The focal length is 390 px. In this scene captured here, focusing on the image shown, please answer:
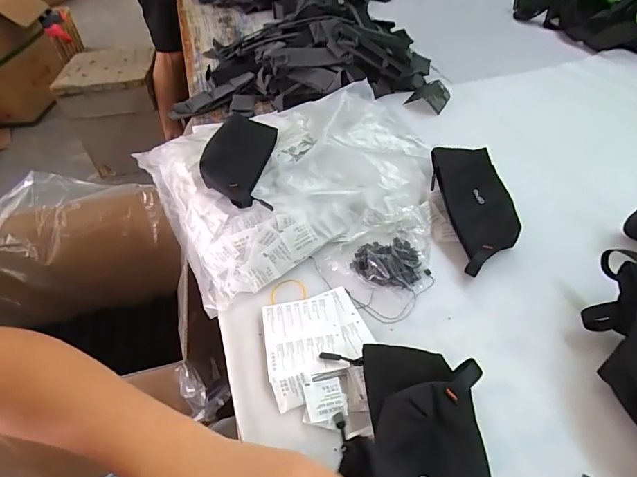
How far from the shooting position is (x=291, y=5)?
1.325 metres

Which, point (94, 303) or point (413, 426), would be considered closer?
point (413, 426)

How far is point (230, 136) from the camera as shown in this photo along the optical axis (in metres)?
0.625

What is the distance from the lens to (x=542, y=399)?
1.370 ft

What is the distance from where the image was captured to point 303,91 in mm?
887

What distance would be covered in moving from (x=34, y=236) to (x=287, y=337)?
0.769 m

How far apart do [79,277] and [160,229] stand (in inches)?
10.68

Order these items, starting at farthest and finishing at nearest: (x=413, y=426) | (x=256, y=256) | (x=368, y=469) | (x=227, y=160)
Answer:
(x=227, y=160), (x=256, y=256), (x=413, y=426), (x=368, y=469)

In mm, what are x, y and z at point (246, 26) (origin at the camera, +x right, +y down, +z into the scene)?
(-240, -711, 1306)

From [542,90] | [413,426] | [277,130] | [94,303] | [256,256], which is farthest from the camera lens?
[94,303]

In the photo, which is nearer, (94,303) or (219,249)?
(219,249)

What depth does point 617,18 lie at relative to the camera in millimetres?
1073

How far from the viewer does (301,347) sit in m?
0.453

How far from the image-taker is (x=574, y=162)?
72.5cm

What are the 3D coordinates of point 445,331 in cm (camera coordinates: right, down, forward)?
(15.3, 11.2, 47.0)

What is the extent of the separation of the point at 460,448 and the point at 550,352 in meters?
0.180

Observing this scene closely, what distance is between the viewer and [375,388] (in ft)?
1.295

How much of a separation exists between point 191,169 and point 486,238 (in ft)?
1.479

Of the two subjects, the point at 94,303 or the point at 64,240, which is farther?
the point at 94,303

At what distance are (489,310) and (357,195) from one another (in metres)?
0.230

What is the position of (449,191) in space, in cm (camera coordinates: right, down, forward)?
(19.9, -7.1, 59.5)

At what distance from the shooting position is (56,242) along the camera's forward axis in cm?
90.7

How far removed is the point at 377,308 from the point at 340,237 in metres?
0.123
